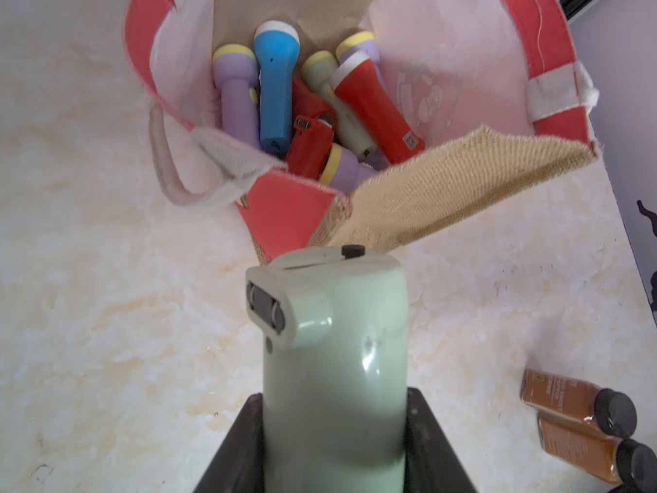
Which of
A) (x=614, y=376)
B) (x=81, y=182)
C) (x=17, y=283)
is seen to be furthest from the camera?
(x=614, y=376)

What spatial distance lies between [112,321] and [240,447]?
301 mm

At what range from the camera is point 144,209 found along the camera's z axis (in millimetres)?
335

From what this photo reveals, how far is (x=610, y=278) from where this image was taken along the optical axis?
1.741ft

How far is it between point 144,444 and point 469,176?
0.352 meters

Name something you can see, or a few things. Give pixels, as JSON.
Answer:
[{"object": "pale green flashlight", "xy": [333, 355]}]

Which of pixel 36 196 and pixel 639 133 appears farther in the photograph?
pixel 639 133

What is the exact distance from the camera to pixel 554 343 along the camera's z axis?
0.473m

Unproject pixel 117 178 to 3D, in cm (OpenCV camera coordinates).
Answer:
(-21.6, -6.6, 33.1)

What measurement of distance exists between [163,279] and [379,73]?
31.2 cm

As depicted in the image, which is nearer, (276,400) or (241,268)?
(276,400)

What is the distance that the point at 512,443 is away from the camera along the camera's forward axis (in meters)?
0.428

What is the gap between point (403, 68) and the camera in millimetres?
349

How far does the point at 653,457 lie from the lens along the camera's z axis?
354mm

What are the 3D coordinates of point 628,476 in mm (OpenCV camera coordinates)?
(307, 220, 347)

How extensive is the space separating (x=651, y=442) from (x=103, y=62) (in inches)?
34.23

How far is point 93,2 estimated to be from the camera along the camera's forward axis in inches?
13.65

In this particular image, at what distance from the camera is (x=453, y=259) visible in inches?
17.45
